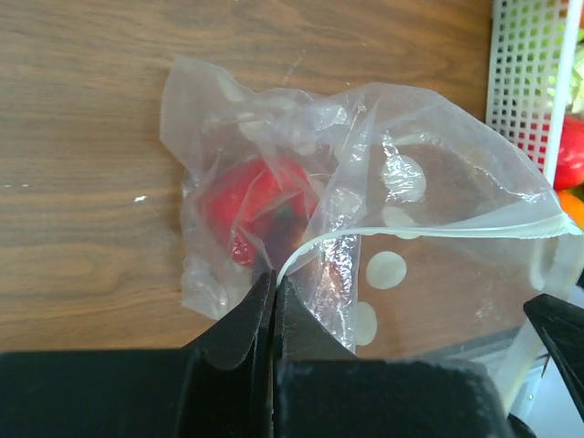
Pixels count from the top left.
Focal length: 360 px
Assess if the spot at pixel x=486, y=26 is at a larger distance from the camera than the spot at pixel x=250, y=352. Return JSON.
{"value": true}
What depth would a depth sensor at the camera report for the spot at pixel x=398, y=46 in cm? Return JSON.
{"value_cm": 33.6}
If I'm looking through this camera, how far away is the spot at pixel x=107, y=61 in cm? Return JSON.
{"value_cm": 24.1}
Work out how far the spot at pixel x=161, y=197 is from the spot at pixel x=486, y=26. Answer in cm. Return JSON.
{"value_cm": 37.5}
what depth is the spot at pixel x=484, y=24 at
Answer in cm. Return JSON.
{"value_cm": 37.4}
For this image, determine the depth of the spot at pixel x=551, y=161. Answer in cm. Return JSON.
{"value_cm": 32.0}
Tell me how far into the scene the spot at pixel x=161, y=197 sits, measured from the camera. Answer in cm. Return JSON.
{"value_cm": 28.3}
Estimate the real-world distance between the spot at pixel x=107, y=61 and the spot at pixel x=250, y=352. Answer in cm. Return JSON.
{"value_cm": 24.8}
